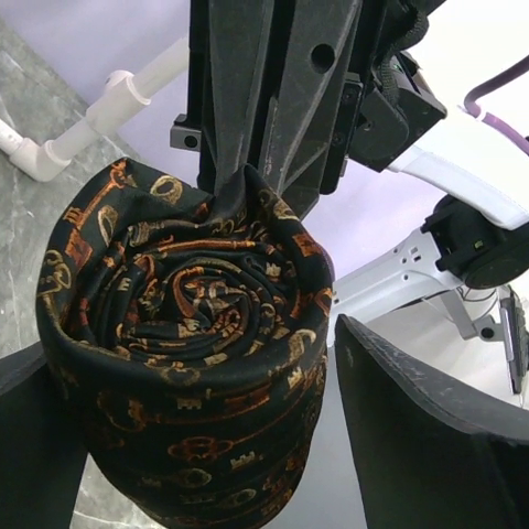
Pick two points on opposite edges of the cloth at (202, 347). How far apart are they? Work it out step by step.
Actual size ~ 5.5 cm
Endpoints: (39, 336), (325, 356)
Size in pixels = sqrt((325 - 39)**2 + (356 - 336)**2) = 287 px
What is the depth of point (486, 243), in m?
0.45
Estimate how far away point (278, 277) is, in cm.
11.2
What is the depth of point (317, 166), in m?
0.20
